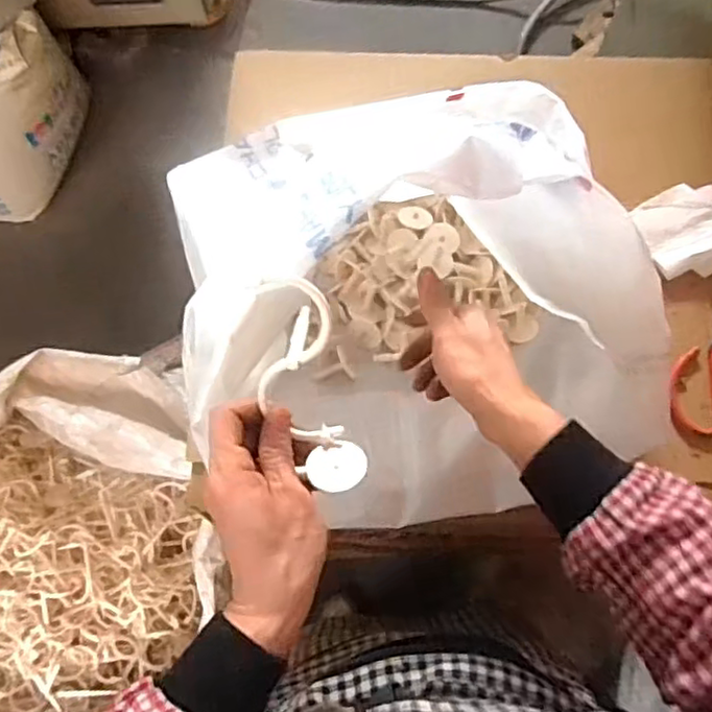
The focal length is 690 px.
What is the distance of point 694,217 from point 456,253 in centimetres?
27.0

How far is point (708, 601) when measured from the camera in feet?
1.202

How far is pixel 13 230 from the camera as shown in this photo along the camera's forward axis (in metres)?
1.681

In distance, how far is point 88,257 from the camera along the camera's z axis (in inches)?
71.30

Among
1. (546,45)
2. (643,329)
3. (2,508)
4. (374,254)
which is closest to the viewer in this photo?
(643,329)

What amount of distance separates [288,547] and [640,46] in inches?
57.71

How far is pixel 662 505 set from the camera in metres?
0.400

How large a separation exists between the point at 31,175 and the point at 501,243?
1.273 m

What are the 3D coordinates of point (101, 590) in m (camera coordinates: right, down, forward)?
(-0.419, 0.387, 1.137)

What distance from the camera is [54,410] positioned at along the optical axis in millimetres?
1062

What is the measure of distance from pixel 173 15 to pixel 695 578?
4.974 ft

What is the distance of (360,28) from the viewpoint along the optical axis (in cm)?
199.1

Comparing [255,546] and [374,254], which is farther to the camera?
[374,254]

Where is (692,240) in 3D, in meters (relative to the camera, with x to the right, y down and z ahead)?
(0.370, -0.127, 0.757)

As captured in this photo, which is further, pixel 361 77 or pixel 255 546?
pixel 361 77

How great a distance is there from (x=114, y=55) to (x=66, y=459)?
98.6 centimetres

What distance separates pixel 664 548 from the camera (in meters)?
0.388

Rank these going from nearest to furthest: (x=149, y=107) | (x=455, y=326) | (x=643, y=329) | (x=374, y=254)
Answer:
(x=455, y=326) → (x=643, y=329) → (x=374, y=254) → (x=149, y=107)

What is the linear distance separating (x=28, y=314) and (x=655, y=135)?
151.0 centimetres

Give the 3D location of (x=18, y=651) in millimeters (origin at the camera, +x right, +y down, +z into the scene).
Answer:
(-524, 459, 1069)

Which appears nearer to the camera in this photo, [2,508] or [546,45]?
[2,508]

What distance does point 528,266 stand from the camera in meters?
0.603

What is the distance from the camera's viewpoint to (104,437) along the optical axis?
1.073 m
